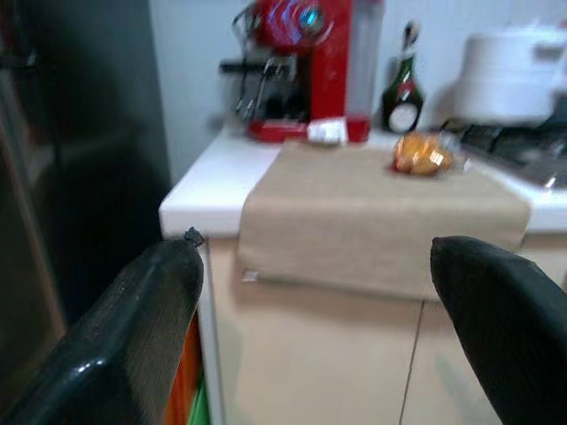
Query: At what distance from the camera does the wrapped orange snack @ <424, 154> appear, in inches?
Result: around 19.2 in
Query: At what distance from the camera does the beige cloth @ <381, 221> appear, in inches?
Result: around 16.3 in
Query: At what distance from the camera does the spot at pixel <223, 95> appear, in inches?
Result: around 33.9 in
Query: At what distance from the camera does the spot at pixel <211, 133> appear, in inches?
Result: around 35.3 in
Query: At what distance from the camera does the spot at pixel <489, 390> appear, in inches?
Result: around 3.0 in
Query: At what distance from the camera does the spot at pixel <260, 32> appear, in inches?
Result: around 26.0 in
